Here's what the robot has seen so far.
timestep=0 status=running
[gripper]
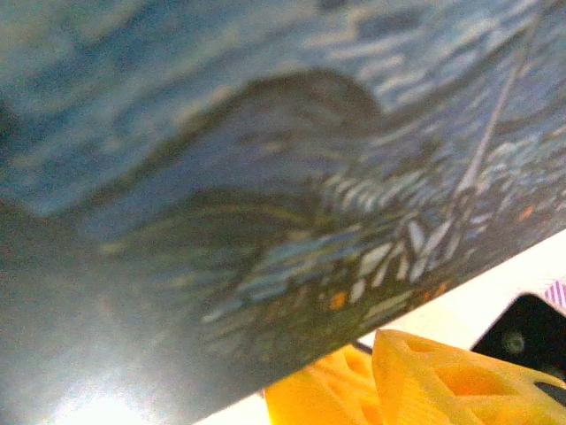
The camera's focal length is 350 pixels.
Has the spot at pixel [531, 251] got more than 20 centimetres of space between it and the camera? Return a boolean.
true
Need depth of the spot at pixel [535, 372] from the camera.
Maybe 6.5 centimetres.
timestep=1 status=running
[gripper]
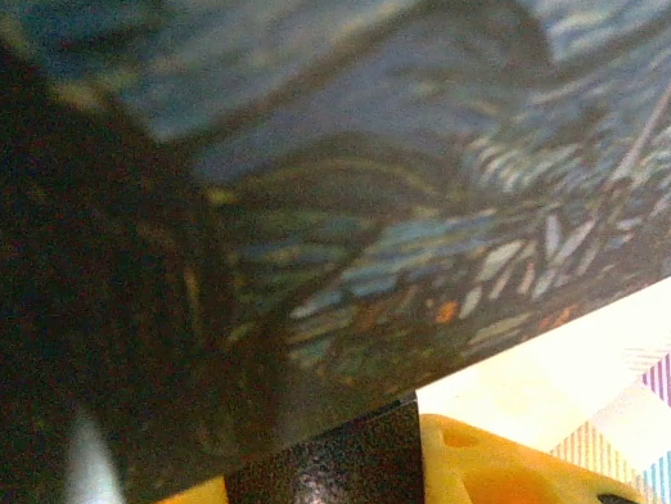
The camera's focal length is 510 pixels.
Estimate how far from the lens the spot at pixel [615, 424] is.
It's 67.2 centimetres away.
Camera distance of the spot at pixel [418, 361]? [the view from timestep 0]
About 7.0 centimetres from the camera.
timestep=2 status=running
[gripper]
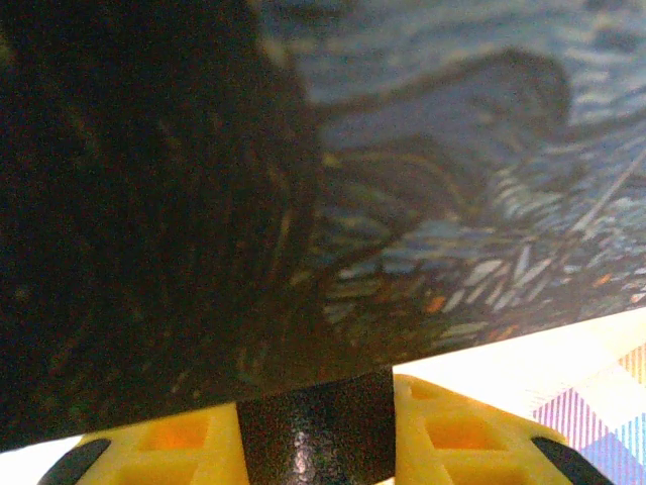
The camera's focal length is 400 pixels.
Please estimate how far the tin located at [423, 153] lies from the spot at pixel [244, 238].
Close to 1.9 centimetres.
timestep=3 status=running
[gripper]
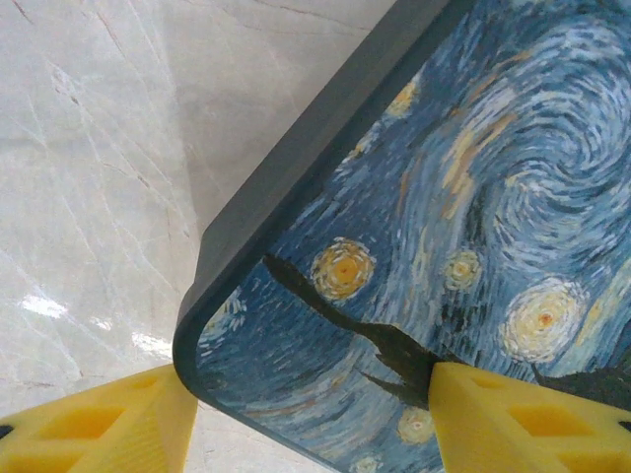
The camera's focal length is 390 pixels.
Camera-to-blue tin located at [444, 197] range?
Roughly 7.8 centimetres.
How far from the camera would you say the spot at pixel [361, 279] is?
It's 7.9 centimetres away.
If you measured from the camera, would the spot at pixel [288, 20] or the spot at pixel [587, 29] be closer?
the spot at pixel [587, 29]
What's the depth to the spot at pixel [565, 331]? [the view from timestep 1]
It's 33.7 centimetres away.
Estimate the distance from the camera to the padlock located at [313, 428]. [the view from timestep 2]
The camera is 6.8 centimetres from the padlock located at [313, 428].
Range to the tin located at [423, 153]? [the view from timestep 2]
That's 3.9 centimetres.
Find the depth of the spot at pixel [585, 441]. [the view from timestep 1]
The camera is 68.5 centimetres from the spot at pixel [585, 441].
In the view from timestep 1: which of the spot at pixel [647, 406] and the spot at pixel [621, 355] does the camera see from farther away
That's the spot at pixel [647, 406].
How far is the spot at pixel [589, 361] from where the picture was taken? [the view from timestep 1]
Roughly 43.0 centimetres from the viewpoint.
